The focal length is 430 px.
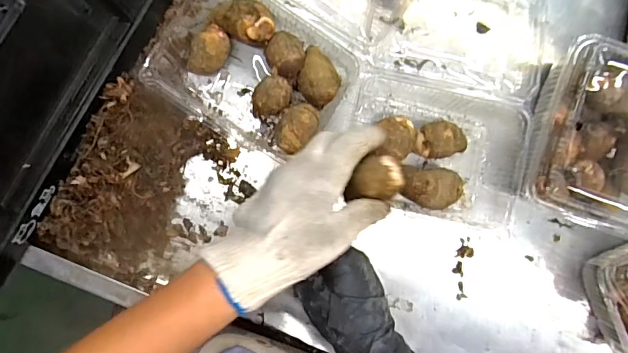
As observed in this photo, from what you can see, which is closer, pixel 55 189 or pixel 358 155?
pixel 358 155

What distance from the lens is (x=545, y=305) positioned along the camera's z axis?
1.594 feet

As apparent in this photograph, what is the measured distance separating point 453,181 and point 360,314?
0.165 m

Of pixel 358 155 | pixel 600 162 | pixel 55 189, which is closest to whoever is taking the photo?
pixel 358 155

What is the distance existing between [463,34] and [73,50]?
374mm

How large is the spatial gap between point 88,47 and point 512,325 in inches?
19.81

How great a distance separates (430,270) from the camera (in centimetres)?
46.4

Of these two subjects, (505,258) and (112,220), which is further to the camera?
(505,258)

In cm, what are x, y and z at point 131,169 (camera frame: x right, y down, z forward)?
(-16.8, -0.6, 39.0)

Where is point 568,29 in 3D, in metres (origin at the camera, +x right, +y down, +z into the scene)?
(0.276, -0.160, 0.465)

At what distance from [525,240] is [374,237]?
0.170 meters

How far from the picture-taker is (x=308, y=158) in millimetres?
311

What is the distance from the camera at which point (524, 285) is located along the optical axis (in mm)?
484

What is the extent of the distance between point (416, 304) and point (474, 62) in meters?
0.265

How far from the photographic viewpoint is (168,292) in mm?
290

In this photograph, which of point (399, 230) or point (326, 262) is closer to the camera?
point (326, 262)

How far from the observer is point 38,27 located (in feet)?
0.894

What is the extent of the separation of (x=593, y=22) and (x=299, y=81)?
13.44 inches

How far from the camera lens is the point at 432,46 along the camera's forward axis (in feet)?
1.479

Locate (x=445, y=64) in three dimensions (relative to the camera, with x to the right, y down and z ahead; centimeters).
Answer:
(13.7, -11.7, 44.5)

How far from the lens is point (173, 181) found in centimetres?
41.3

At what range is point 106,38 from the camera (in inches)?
13.96

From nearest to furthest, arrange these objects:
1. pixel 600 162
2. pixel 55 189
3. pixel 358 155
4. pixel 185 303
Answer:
pixel 185 303
pixel 358 155
pixel 55 189
pixel 600 162
